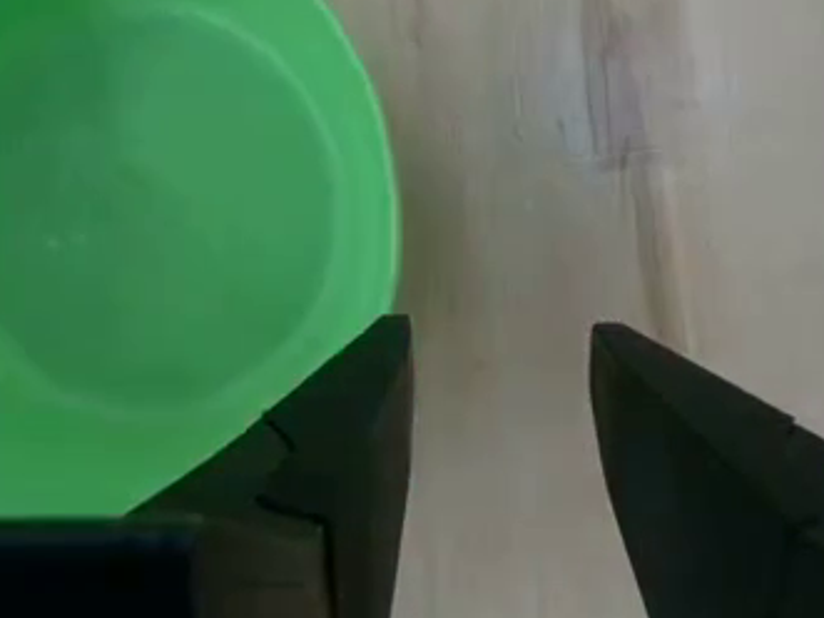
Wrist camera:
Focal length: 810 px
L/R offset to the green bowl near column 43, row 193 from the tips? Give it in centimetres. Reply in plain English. Just about 9.5 cm left.
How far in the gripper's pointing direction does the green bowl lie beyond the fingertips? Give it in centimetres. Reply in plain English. The green bowl: 6.9 cm.
